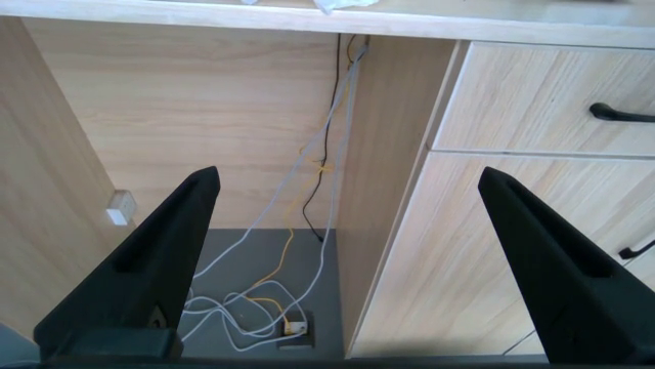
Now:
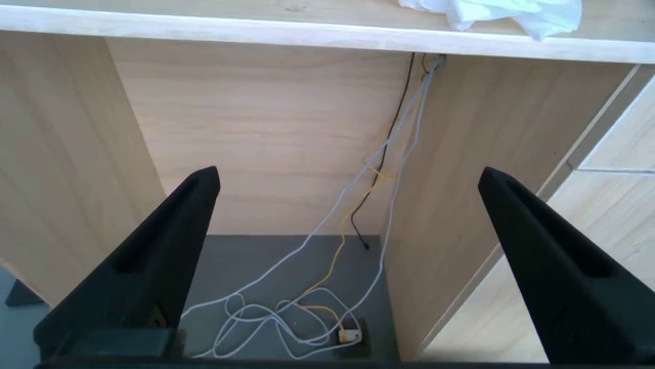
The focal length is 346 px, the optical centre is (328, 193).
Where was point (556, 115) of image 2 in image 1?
[420, 96]
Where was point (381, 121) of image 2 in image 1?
[318, 112]
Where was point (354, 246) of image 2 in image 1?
[306, 239]
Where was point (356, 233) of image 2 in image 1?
[309, 226]
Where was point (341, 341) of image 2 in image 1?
[285, 333]
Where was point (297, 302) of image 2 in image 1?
[245, 295]
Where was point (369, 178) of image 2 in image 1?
[316, 171]
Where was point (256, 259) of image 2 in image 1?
[209, 252]
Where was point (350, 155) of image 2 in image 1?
[293, 147]
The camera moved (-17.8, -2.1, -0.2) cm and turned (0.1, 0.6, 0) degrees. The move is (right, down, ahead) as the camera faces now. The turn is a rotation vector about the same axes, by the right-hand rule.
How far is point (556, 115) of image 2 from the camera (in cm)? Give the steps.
In image 1: (420, 96)
Lens distortion: small
Corrected for the turn = (420, 96) rotated by (-0.1, -0.6, 0) degrees = (416, 97)
Shift in x = 416 - 556 = -140 px
Pixels from centre = 416 - 328 = 88 px
Depth = (focal length * move right - pixels from centre * move ahead) / shift = (346 * (-17.8) - 88 * (-0.2)) / (-140) = (-6158.8 - (-17.6)) / (-140) = -6141.2 / (-140) = 43.9 cm
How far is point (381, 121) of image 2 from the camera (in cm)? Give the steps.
In image 1: (318, 112)
Lens distortion: small
Corrected for the turn = (318, 112) rotated by (-0.1, -0.6, 0) degrees = (314, 113)
Shift in x = 314 - 381 = -67 px
Pixels from centre = 314 - 328 = -14 px
Depth = (focal length * move right - pixels from centre * move ahead) / shift = (346 * (-17.8) - (-14) * (-0.2)) / (-67) = (-6158.8 - 2.8) / (-67) = -6161.6 / (-67) = 92.0 cm
